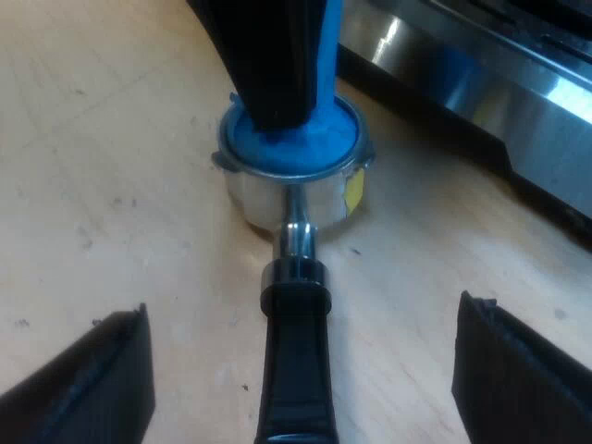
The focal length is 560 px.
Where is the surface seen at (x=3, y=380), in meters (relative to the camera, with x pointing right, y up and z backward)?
(-0.105, -0.052, -0.198)

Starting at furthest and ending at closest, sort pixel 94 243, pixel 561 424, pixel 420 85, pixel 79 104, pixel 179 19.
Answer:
1. pixel 179 19
2. pixel 79 104
3. pixel 420 85
4. pixel 94 243
5. pixel 561 424

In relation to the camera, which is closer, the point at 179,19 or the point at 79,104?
the point at 79,104

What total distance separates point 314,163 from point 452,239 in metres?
0.077

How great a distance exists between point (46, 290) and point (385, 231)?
13.9cm

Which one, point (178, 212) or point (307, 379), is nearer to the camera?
point (307, 379)

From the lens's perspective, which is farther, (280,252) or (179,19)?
(179,19)

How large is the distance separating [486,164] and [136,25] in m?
0.207

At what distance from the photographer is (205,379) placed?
0.664 ft

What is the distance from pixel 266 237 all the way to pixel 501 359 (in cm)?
15.6

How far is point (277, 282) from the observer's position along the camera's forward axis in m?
0.202

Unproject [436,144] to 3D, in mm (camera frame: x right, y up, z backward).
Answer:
(65, 43, -280)

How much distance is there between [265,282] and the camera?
8.13 inches

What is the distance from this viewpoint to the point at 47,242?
9.17 inches

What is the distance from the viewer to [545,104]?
0.228 meters

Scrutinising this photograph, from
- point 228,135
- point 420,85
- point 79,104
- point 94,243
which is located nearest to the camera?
point 228,135

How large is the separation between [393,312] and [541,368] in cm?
14.0

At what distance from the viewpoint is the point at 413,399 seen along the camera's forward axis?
203 mm

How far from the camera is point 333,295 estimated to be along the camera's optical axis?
8.90 inches

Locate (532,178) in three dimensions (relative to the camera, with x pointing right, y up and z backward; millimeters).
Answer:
(98, 23, -244)

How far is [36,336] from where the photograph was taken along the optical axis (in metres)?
0.208

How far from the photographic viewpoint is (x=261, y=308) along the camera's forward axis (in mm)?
204

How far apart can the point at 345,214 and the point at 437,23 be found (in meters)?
0.094
